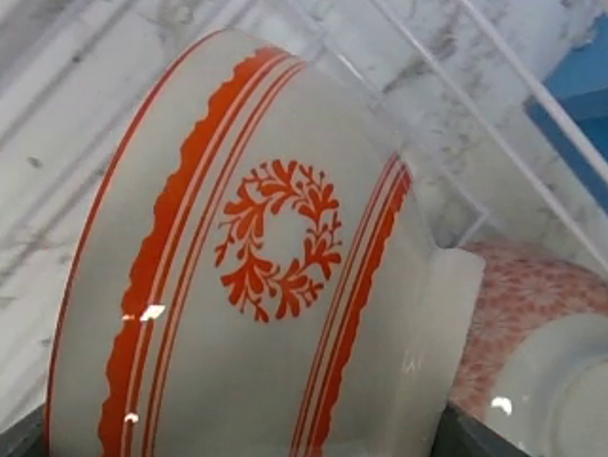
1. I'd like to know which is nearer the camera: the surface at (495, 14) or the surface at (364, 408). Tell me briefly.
The surface at (364, 408).
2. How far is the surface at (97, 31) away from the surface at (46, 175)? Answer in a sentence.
I get 5 centimetres.
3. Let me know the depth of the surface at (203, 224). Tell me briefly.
11 centimetres.
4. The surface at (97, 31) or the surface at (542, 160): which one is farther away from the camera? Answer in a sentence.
That would be the surface at (542, 160).
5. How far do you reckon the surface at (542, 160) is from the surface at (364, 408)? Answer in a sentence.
I get 21 centimetres.
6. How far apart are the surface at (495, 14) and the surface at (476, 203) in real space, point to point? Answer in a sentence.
They're about 7 centimetres apart.
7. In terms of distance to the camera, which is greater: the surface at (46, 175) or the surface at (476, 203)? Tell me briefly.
Probably the surface at (476, 203).
